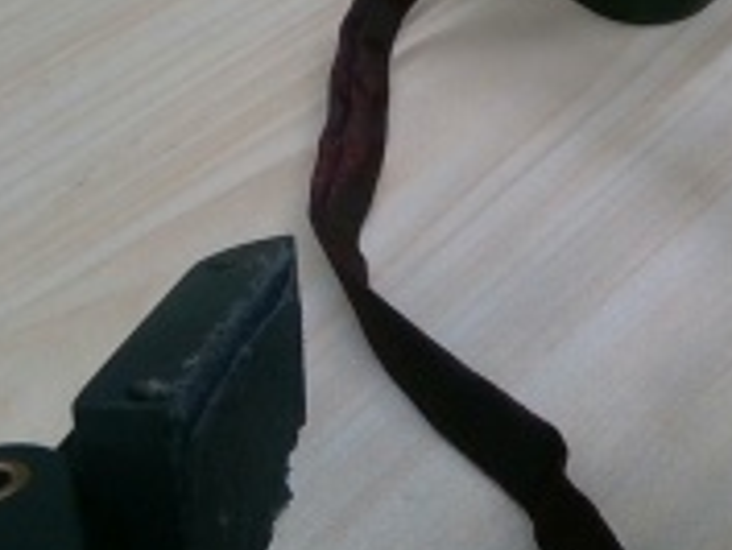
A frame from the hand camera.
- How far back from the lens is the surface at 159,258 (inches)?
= 7.3
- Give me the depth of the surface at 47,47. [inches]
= 8.8
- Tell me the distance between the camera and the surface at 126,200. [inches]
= 7.7
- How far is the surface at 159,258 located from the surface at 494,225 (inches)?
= 2.6
